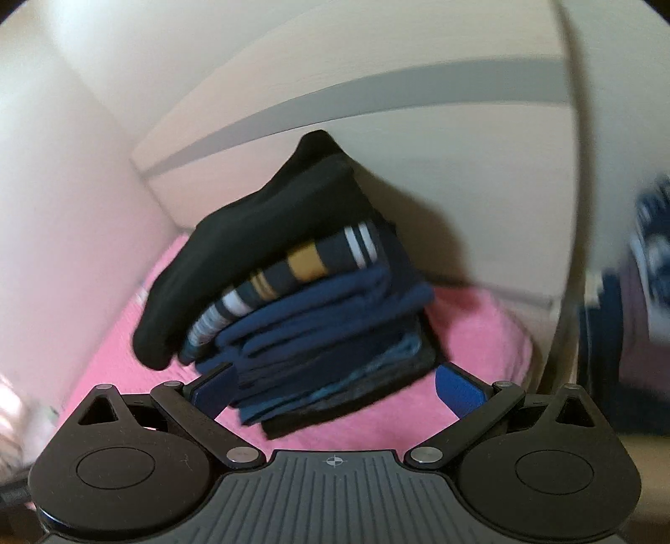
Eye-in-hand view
lens-to-pixel (571, 301) distance ... 37.4cm
camera proximity pixel (109, 406) vs pixel (419, 244) ... Pixel (109, 406)
camera-nearest of pixel (205, 340) and pixel (325, 170) ... Pixel (325, 170)
lens-to-pixel (481, 65) distance ... 20.3cm
sensor-to-pixel (274, 303) distance ... 32.0cm
